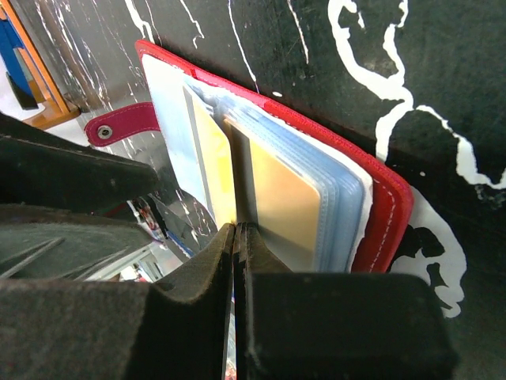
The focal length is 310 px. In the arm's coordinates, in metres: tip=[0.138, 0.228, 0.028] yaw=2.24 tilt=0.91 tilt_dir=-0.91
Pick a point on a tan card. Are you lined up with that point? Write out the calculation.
Tan card: at (281, 190)
Going straight down, the gripper lands at: (263, 210)
Gap right in the picture ≈ 0.021 m
Gap up in the picture ≈ 0.044 m
Picture right, in the arm's axes = (cos(yaw), sin(yaw)) = (cos(2.24), sin(2.24)) = (-0.620, 0.784)
Picture up, in the arm's axes = (-sin(yaw), cos(yaw)) = (-0.784, -0.620)
Move = gap right × picture right + gap up × picture up = 0.021 × (-0.620, 0.784) + 0.044 × (-0.784, -0.620) = (-0.048, -0.011) m
Target = tip + move = (0.138, 0.228) + (-0.048, -0.011) = (0.090, 0.217) m
Length of the move = √((-0.048)² + (-0.011)²) = 0.049 m
Lined up (within 0.02 m)? 0.049 ≥ 0.02, so no
